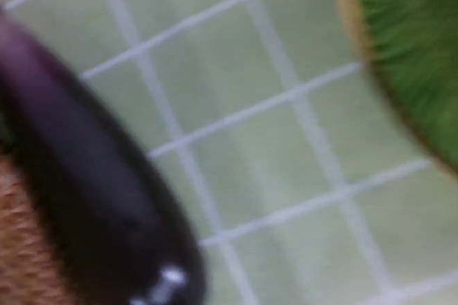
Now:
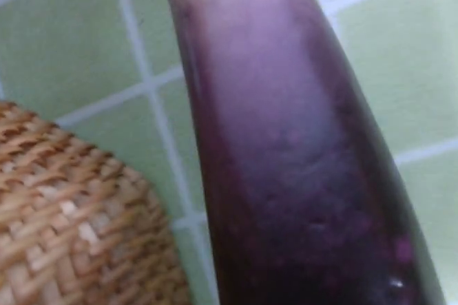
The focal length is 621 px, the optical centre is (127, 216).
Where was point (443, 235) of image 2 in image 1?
[195, 191]
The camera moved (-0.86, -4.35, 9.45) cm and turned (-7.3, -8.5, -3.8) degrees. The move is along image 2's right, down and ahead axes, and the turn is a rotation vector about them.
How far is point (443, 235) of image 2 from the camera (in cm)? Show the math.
In image 1: (195, 191)
Lens distortion: small
With the camera's turn undone = (195, 191) rotated by (7.3, 8.5, 3.8) degrees = (296, 117)
Shift in x = 296 - 443 = -147 px
Pixels from centre = 296 - 127 = 169 px
Depth = (focal length * move right - pixels from centre * move ahead) / shift = (621 * (-0.86) - 169 * 9.45) / (-147) = (-534.06 - 1597.05) / (-147) = -2131.11 / (-147) = 14.5 cm
